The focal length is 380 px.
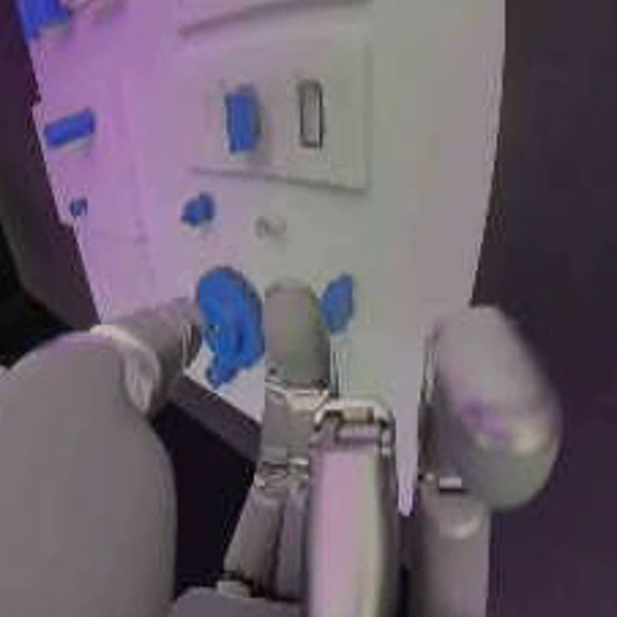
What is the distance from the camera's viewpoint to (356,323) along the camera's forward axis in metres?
0.204

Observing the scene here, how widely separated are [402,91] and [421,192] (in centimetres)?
3.5

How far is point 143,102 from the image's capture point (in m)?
0.214

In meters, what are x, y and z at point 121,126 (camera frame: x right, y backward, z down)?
(-0.126, -0.230, -0.109)

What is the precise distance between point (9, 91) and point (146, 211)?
0.867ft

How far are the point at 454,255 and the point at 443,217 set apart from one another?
1.4 centimetres

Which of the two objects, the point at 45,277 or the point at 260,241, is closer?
the point at 260,241

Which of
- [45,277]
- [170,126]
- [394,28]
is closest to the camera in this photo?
[394,28]

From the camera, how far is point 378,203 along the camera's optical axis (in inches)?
6.79

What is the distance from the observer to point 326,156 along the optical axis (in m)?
0.169

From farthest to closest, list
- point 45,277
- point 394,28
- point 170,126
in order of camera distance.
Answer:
1. point 45,277
2. point 170,126
3. point 394,28

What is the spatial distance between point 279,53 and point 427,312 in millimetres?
118

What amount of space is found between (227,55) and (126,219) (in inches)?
5.69

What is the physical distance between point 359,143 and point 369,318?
73 mm

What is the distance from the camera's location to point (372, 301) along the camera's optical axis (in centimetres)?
19.4

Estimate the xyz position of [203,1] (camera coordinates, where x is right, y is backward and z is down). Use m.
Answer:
(-0.044, -0.162, -0.128)

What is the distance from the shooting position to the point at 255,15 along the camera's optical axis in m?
0.159

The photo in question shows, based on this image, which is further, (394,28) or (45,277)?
(45,277)

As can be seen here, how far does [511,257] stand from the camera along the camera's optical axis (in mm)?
151

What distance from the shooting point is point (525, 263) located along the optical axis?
5.83 inches

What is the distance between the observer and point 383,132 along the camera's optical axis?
15.8 centimetres

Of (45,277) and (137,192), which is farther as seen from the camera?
(45,277)

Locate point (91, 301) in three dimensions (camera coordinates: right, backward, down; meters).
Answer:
(-0.252, -0.380, -0.013)
